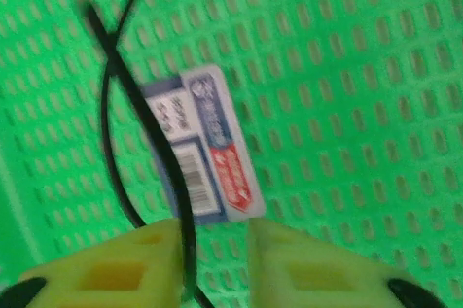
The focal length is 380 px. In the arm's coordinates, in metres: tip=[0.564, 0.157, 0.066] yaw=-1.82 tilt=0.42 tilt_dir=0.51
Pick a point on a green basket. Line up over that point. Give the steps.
Green basket: at (369, 14)
Spot straight below the gripper: (248, 182)
Gap right in the image ≈ 0.034 m
Gap up in the image ≈ 0.056 m
Image right, in the arm's axes = (cos(yaw), sin(yaw)) = (cos(-1.82), sin(-1.82)) = (-0.247, -0.969)
Image up, in the arm's axes = (-sin(yaw), cos(yaw)) = (0.969, -0.247)
Move = gap right · image right + gap up · image up = 0.034 · (-0.247, -0.969) + 0.056 · (0.969, -0.247) = (0.046, -0.047) m
Target = tip + move = (0.564, 0.157) + (0.046, -0.047) = (0.610, 0.110) m
Length of the move = √(0.046² + (-0.047)²) = 0.066 m
Already lined up (within 0.02 m)? 0.066 ≥ 0.02, so no
